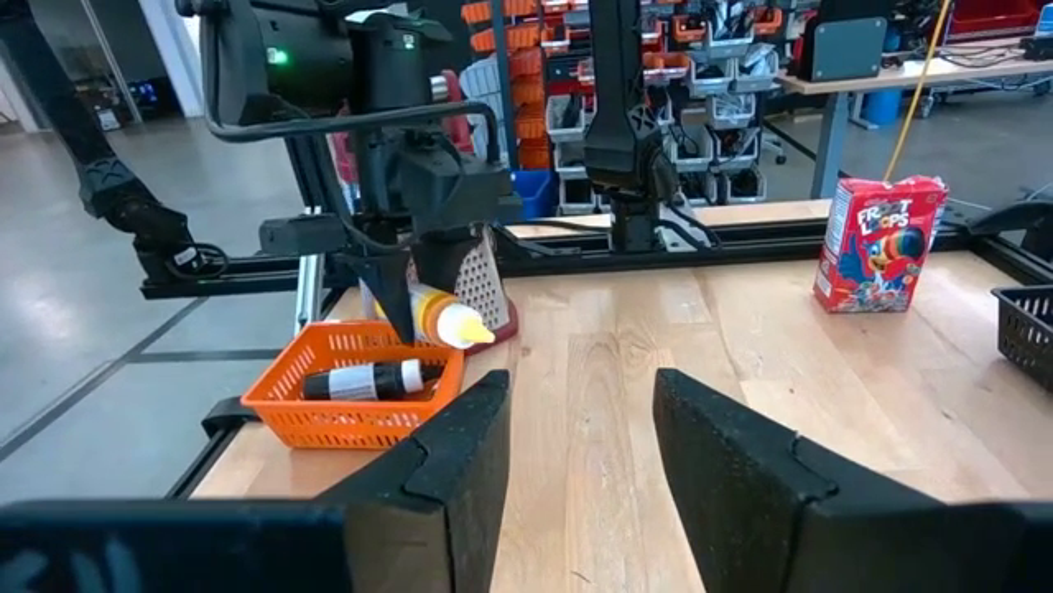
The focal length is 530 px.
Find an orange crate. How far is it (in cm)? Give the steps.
Location: (313, 425)
Endpoints: (252, 385), (459, 385)
Size in the image = 459 - 252 = 207 px
Real size ~ 15.8 cm
Distance = focal length * real size / size in the image = 530 * 15.8 / 207 = 40.5 cm
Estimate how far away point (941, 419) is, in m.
0.374
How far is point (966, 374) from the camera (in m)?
0.412
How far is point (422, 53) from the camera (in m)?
0.333
